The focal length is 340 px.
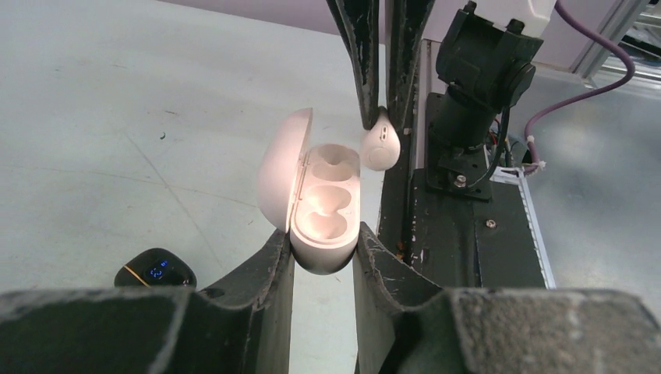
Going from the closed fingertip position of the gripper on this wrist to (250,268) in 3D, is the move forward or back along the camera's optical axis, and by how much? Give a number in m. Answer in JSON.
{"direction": "back", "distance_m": 0.058}

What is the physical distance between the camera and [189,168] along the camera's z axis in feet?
1.13

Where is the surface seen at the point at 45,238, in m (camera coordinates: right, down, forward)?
(-0.236, 0.042, 0.272)

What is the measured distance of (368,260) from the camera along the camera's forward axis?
0.324 ft

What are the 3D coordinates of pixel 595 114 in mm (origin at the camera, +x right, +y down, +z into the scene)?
(409, -113, 516)

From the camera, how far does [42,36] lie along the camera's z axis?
1.632 ft

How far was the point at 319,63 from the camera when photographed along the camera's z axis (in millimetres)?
537

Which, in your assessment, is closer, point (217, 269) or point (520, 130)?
point (217, 269)

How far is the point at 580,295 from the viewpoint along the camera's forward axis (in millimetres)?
35

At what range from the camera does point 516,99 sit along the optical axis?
1.050 ft

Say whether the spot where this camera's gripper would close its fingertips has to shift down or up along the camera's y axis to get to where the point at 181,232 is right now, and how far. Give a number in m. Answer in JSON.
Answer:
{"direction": "down", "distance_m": 0.021}

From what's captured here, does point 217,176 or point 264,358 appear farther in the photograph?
point 217,176

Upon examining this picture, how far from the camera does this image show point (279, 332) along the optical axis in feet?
0.27

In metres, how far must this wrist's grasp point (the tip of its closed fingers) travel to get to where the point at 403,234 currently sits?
0.20

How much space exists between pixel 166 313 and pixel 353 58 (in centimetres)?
9.7

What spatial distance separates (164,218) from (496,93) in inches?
12.87

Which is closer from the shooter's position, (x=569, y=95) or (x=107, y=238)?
(x=107, y=238)

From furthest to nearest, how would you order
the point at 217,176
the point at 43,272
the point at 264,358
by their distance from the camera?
the point at 217,176 > the point at 43,272 > the point at 264,358

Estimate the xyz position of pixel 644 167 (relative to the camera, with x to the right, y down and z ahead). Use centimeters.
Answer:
(40.7, -2.7, 43.4)

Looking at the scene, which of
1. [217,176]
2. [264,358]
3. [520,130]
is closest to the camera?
[264,358]

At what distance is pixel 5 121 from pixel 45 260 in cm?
21.2

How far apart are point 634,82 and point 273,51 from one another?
0.66 meters

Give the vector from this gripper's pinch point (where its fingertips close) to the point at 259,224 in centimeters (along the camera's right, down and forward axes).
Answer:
(-6.5, 1.5, 15.7)

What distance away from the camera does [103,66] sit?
0.46m

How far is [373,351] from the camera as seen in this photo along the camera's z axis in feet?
0.25

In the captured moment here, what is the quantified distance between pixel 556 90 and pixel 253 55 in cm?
50.2

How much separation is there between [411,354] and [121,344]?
0.141 feet
